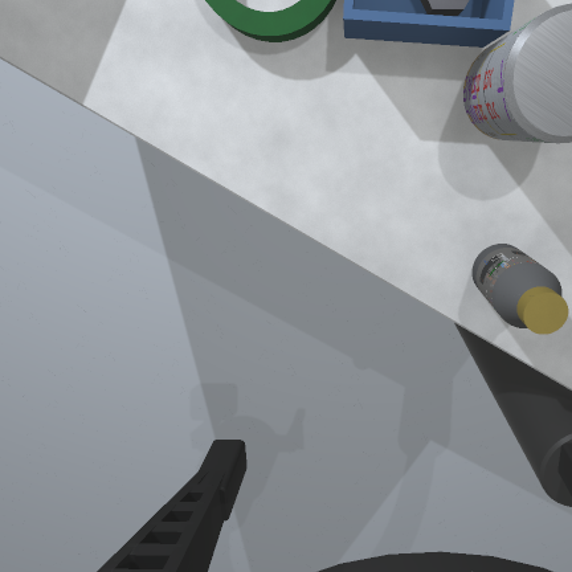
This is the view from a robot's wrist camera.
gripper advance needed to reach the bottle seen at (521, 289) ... 18.8cm
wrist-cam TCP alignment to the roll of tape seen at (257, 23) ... left: 9.0cm and up: 16.8cm
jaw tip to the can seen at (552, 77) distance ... 22.6cm
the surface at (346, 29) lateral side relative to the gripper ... left
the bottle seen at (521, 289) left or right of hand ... right
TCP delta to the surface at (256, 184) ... left: 10.3cm, up: 5.2cm and forward: 26.7cm
